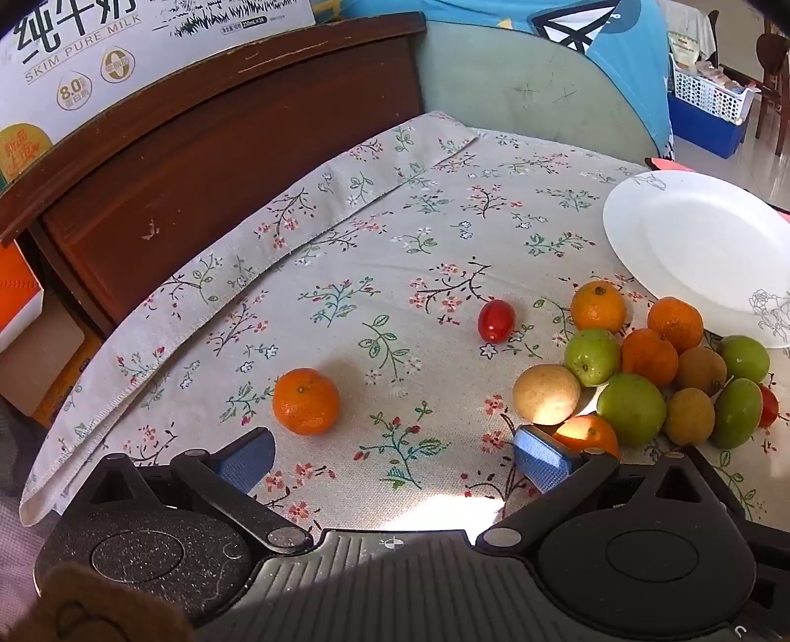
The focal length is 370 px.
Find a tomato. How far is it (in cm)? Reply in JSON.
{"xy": [497, 315], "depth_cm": 18.7}
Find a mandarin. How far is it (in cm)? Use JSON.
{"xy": [305, 402], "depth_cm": 16.5}
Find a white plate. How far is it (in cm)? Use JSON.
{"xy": [700, 241], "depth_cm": 20.9}
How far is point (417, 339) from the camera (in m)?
0.206
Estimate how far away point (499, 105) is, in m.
0.383
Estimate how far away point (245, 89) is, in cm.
22.9
